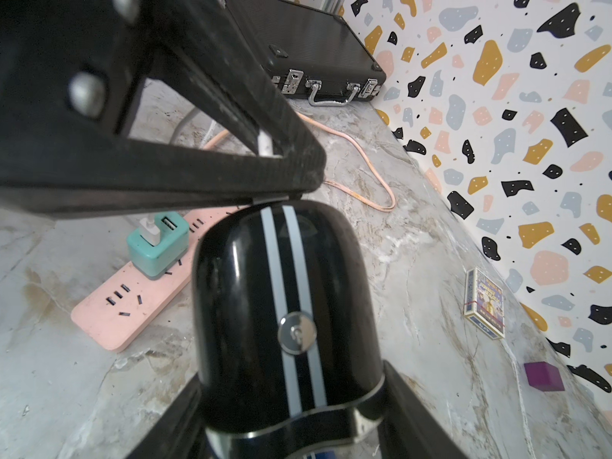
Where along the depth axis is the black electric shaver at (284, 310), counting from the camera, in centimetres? 7.0 centimetres
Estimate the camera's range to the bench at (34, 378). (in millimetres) 178 millimetres
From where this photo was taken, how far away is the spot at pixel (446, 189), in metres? 0.558 metres
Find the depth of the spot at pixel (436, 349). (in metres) 0.351 metres
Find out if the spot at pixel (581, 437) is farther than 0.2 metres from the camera yes
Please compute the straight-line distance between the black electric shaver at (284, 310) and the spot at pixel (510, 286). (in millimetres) 613 millimetres
